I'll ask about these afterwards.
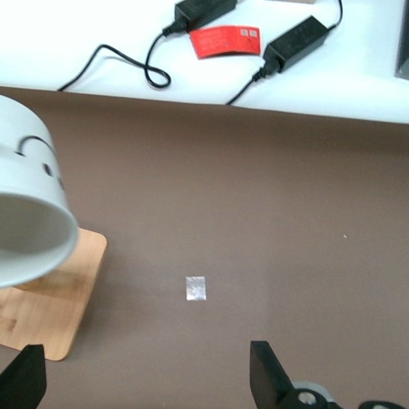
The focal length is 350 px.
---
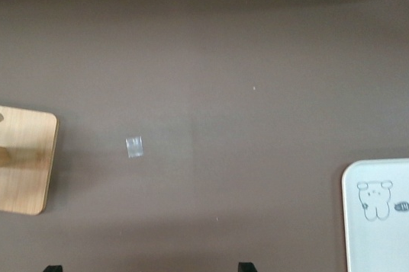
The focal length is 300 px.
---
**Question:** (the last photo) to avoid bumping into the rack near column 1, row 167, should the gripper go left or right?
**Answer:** right

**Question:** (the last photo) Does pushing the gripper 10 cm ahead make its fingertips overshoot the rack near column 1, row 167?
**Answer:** No

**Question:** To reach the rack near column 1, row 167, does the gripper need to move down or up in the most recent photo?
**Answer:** up

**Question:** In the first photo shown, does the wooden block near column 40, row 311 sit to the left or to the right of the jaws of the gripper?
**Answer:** left

